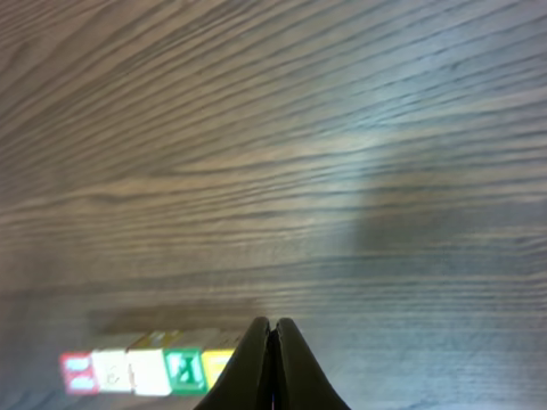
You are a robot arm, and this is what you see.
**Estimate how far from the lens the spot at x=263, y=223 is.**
The distance from the camera to the spot at x=263, y=223 comes out to 232 mm.

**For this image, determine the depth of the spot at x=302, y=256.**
From the lens, the spot at x=302, y=256 is about 227 mm away.

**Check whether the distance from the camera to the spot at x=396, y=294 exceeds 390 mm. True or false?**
False.

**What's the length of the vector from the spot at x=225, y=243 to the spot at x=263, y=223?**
The spot at x=225, y=243 and the spot at x=263, y=223 are 31 mm apart.

